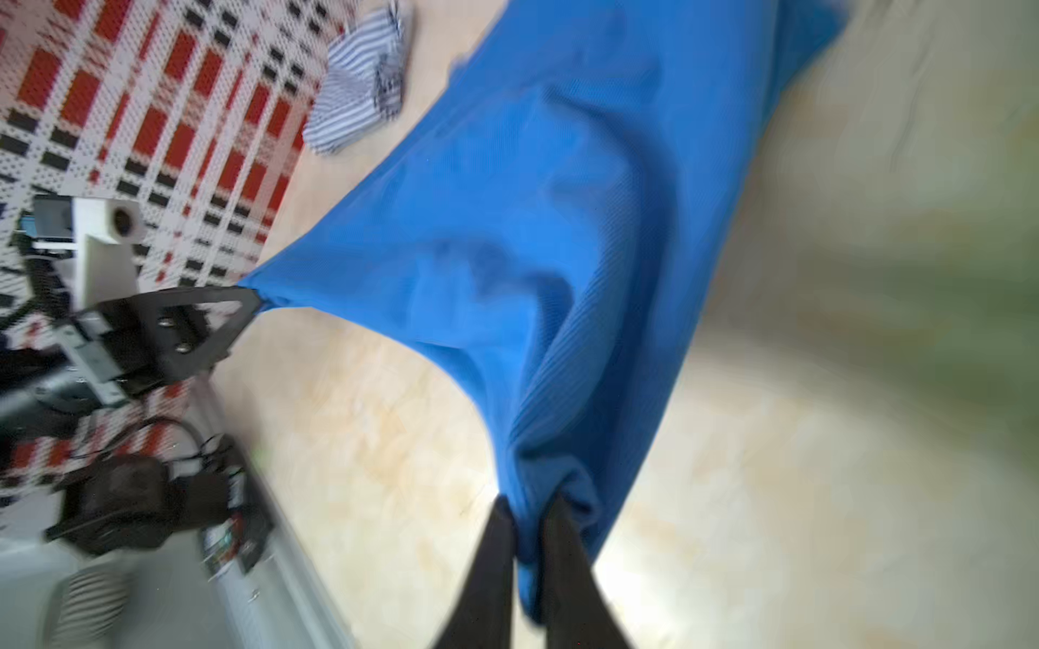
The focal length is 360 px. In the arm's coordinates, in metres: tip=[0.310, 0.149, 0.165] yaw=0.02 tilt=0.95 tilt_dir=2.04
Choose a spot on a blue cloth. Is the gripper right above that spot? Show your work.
Blue cloth: pixel (640, 111)
Going straight down, the gripper lands at: (657, 487)
Error right in the picture ~ 0.031 m, after correcting for the viewing angle (in raw pixels, the point is left of the landing spot)
Error up in the picture ~ 0.197 m
Picture right, in the arm's axes = (cos(yaw), sin(yaw)) = (cos(0.02), sin(0.02)) = (1.000, 0.020)
Picture up, in the arm's axes = (-sin(yaw), cos(yaw)) = (-0.020, 1.000)
Move = error right * picture right + error up * picture up = 0.031 * (1.000, 0.020) + 0.197 * (-0.020, 1.000) = (0.027, 0.198) m
Target = tip + move = (0.310, 0.149) + (0.027, 0.198) = (0.337, 0.347) m
Distance to move = sqrt(0.027**2 + 0.198**2) = 0.200 m
Lined up (within 0.02 m)? 0.200 >= 0.02, so no
